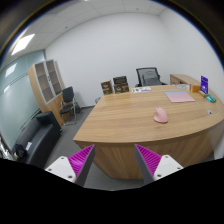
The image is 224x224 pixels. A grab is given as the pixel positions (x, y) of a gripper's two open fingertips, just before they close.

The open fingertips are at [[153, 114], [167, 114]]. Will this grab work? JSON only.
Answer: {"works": true}

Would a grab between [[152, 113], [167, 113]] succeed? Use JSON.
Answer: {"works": true}

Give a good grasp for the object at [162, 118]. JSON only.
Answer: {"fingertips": [[153, 115], [168, 116]]}

